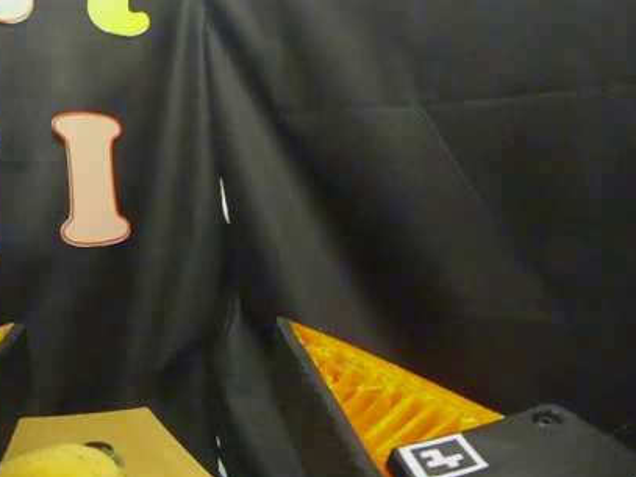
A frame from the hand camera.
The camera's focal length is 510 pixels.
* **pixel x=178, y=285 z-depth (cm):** 103.4
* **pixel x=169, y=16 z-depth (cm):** 101.2
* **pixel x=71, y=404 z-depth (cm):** 92.3
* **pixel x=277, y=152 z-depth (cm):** 96.0
